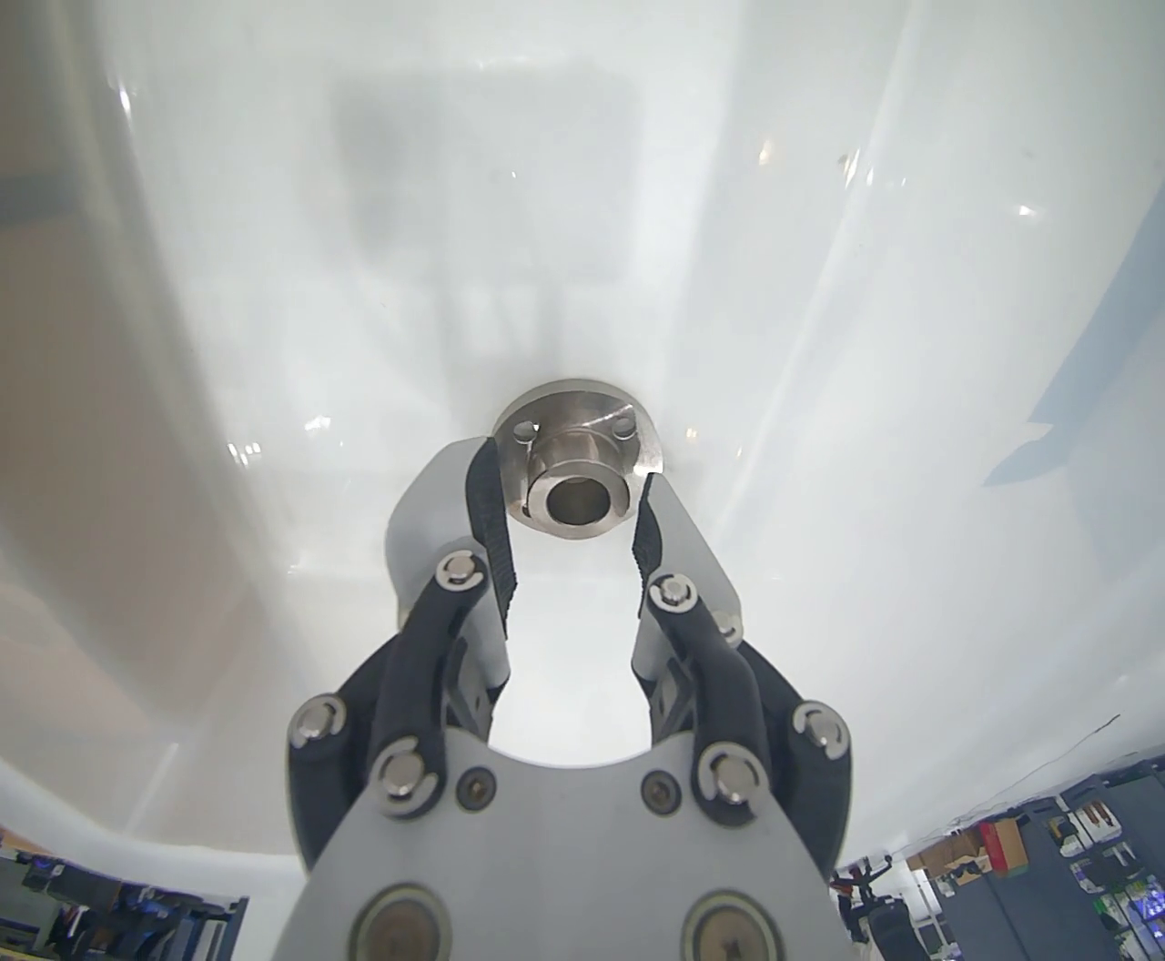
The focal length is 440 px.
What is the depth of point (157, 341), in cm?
10.6
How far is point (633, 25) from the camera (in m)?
0.084
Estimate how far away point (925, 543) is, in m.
0.186
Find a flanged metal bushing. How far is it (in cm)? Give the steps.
Location: (574, 498)
Opposite edges: (567, 380), (593, 536)
Apparent size = √((593 - 567)² + (536 - 380)²) = 158 px
Real size ≈ 4.8 cm
Depth = focal length · real size / apparent size = 440 · 4.8 / 158 = 13.4 cm
